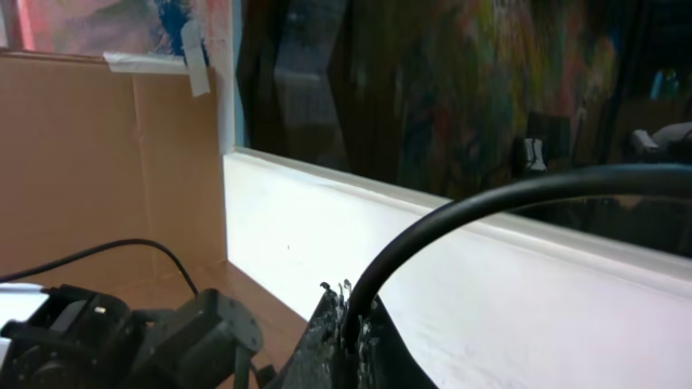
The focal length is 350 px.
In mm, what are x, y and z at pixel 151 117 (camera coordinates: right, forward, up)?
(-519, 949, 206)

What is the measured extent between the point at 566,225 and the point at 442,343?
10.65 inches

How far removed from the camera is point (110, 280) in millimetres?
952

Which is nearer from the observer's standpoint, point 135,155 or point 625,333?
point 625,333

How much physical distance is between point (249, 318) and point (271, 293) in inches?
27.30

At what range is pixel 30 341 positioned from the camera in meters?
0.227

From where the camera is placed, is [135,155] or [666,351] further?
[135,155]

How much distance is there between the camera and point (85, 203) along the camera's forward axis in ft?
2.889

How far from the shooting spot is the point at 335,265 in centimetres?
76.4

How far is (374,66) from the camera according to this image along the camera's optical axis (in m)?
0.898

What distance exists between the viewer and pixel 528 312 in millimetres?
477

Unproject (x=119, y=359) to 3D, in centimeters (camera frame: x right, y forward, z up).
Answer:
(-17.3, 26.9, -12.9)

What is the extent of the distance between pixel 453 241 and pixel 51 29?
978 mm

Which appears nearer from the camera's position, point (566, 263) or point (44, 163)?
point (566, 263)

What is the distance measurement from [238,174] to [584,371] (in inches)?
36.12

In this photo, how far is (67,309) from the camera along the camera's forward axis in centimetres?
26.7

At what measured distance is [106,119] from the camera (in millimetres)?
881
